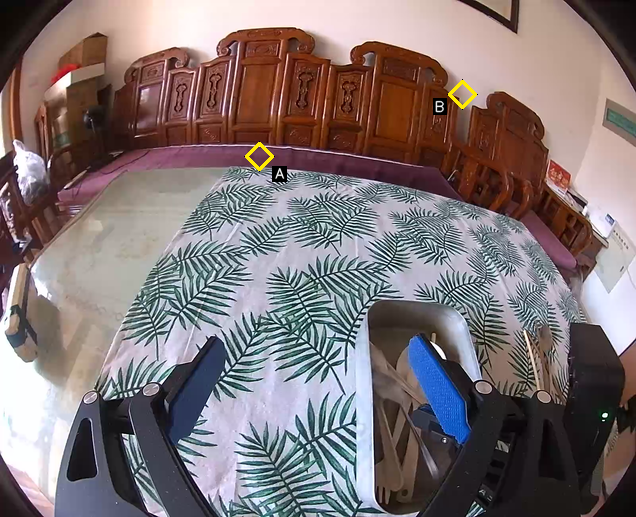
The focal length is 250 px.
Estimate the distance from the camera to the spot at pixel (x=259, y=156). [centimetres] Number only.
93.8
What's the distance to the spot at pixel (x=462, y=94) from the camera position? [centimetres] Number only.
90.0
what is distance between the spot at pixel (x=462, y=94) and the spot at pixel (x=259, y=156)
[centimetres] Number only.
114.3
